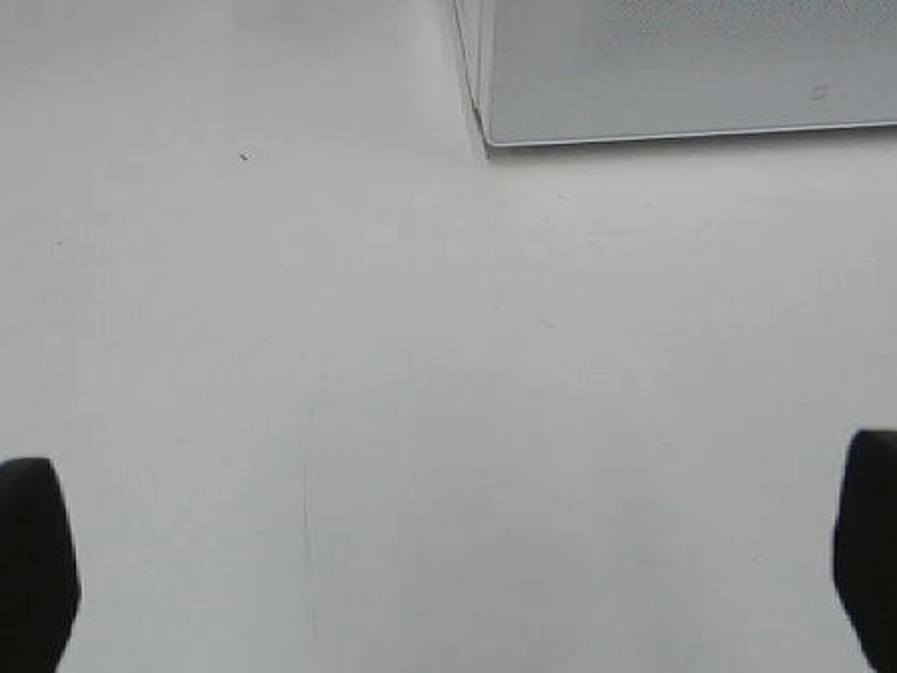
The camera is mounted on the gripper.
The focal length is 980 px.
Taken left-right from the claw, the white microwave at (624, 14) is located 3.3 inches right.
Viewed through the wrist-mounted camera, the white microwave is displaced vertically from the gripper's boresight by 1.7 inches up.
